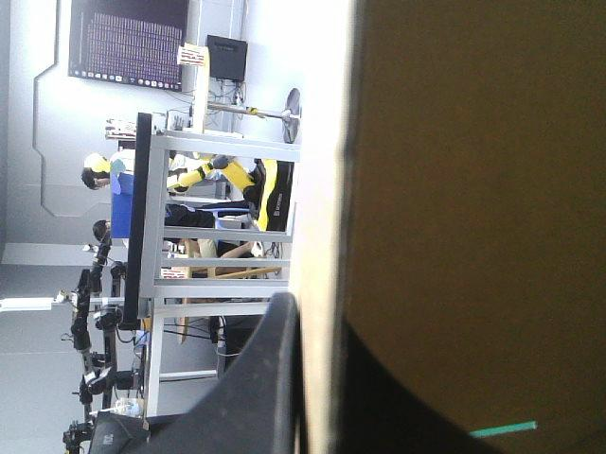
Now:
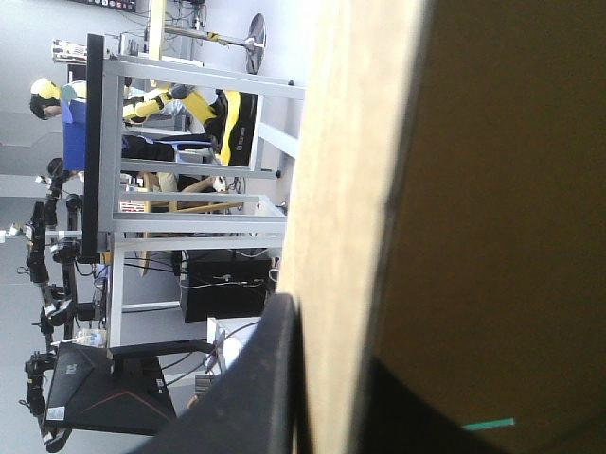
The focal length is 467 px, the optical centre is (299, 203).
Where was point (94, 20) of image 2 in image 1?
[144, 100]
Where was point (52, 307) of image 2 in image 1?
[92, 375]
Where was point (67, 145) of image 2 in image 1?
[114, 214]
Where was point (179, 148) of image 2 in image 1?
[219, 215]
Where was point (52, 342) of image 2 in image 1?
[90, 412]
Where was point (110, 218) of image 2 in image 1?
[151, 284]
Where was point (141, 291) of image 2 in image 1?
[179, 359]
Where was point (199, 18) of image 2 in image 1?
[239, 94]
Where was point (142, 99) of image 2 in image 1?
[185, 170]
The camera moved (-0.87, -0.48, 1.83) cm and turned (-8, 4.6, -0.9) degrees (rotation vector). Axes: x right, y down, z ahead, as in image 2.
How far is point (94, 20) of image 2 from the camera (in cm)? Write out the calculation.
Match in image 1: (144, 100)
Lens distortion: small
Without the rotation = (144, 100) rotated by (8, -4.6, 0.9) degrees = (96, 21)
Parallax in x = 96 - 94 = 2 px, too small to triangulate
Depth by eye ~ 598.2 cm
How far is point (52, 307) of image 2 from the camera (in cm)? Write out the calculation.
Match in image 1: (92, 375)
Lens distortion: small
Without the rotation = (92, 375) rotated by (8, -4.6, 0.9) degrees = (53, 306)
Parallax in x = 53 - 52 = 1 px, too small to triangulate
Depth by eye ~ 216.2 cm
